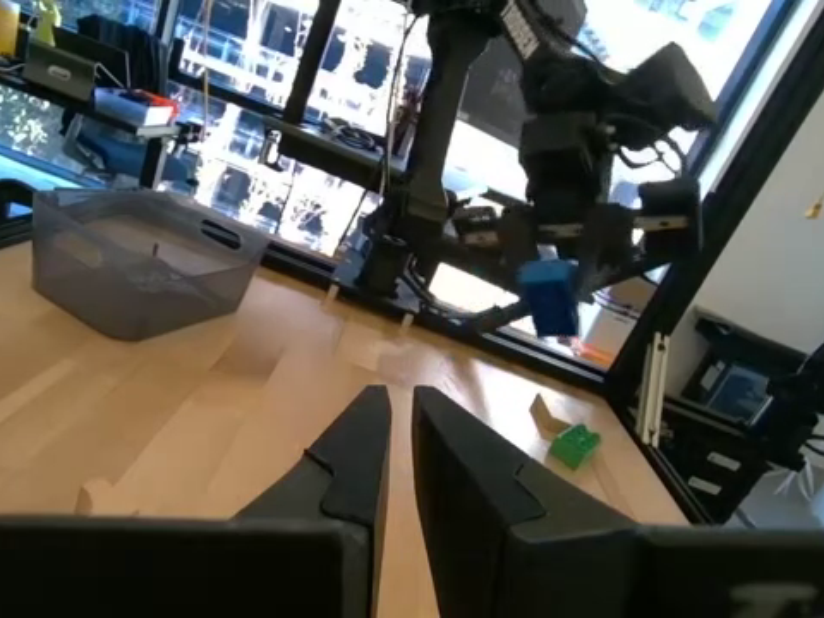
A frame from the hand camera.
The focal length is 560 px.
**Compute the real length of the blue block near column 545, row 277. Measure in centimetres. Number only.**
5.5

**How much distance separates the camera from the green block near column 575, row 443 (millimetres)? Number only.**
586

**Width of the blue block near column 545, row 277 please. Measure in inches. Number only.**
1.4

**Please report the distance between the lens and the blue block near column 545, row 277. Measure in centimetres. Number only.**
40.9

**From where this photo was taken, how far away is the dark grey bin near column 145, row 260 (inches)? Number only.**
18.0

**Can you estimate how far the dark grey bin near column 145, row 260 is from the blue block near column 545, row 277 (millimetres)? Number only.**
317

